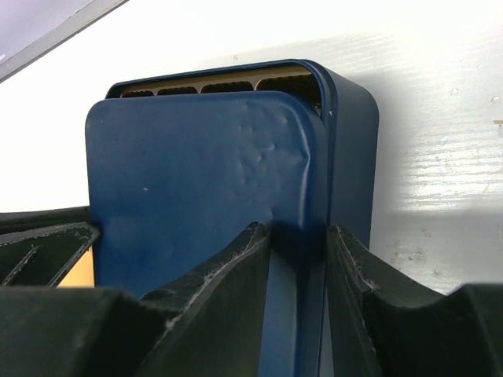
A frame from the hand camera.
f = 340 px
> I need to center on the dark blue gridded box at (221, 156). Shift left or right?
Left
